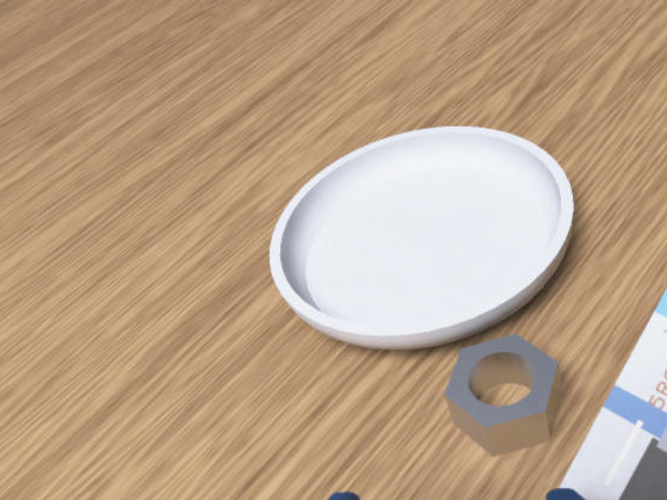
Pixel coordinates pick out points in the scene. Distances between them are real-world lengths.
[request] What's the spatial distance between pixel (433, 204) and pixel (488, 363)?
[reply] 7.9 cm.
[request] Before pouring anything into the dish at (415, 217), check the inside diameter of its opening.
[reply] 9.0 cm.
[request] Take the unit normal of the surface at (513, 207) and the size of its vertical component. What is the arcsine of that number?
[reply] 90°.
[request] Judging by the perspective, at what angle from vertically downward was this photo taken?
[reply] 51°.
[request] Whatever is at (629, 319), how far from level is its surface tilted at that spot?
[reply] 0°.
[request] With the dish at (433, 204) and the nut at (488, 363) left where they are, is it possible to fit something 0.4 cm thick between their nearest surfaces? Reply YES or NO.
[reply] YES.
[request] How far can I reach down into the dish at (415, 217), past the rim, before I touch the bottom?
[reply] 1.2 cm.
